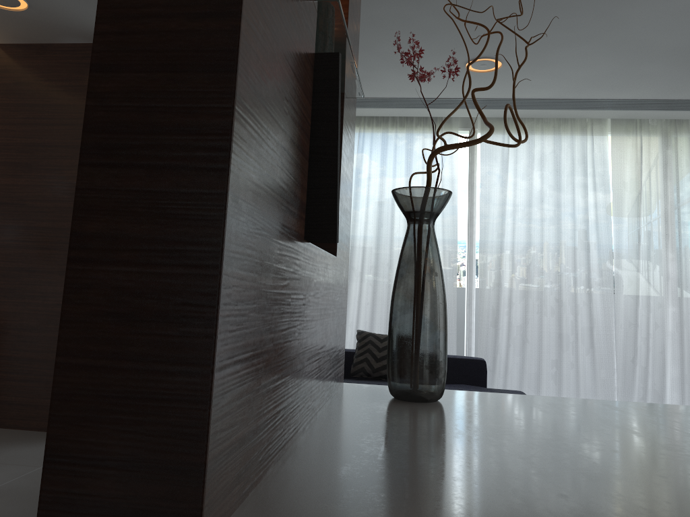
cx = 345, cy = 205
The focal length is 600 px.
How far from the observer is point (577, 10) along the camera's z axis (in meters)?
3.31

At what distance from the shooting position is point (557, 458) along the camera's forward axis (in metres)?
0.63

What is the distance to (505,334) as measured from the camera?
505 centimetres

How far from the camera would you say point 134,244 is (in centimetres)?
40

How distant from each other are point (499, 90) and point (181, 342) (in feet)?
14.9

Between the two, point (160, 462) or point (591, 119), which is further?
point (591, 119)

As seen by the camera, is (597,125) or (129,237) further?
(597,125)

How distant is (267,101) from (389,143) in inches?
198

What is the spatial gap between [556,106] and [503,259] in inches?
53.3

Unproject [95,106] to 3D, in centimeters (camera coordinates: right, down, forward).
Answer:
(-17, -7, 42)

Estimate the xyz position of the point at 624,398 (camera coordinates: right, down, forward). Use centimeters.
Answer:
(228, 157, 486)

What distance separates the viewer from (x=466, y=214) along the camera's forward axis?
5392mm

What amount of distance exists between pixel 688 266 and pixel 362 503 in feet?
17.6

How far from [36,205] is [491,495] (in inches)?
160

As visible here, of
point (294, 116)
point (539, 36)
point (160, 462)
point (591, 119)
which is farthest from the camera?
point (591, 119)

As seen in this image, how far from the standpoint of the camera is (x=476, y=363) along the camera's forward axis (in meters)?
4.46

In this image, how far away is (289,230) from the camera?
0.59m

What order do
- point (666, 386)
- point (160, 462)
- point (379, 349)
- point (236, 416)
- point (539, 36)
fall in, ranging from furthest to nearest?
point (666, 386)
point (379, 349)
point (539, 36)
point (236, 416)
point (160, 462)

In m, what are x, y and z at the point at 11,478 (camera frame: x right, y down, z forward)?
(-1.56, 1.28, 2.79)

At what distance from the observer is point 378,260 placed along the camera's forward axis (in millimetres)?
5278

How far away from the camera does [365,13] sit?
11.4ft

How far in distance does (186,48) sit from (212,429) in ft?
0.84

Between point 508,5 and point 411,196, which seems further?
point 411,196
